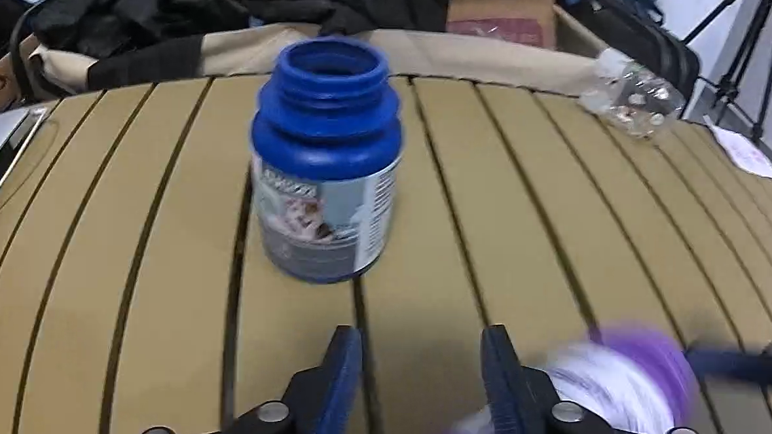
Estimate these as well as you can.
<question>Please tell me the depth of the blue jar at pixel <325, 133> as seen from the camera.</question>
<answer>0.129 m</answer>
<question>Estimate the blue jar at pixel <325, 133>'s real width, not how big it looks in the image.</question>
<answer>0.054 m</answer>
